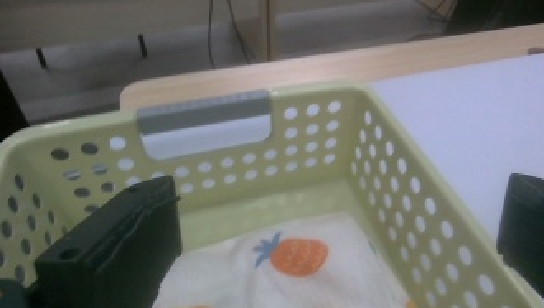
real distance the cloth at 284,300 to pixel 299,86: 130 millimeters
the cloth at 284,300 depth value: 191 millimeters
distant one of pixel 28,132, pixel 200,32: pixel 200,32
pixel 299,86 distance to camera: 231 millimeters
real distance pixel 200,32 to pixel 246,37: 302 millimeters
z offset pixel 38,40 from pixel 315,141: 960 millimeters
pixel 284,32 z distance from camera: 1765 millimeters
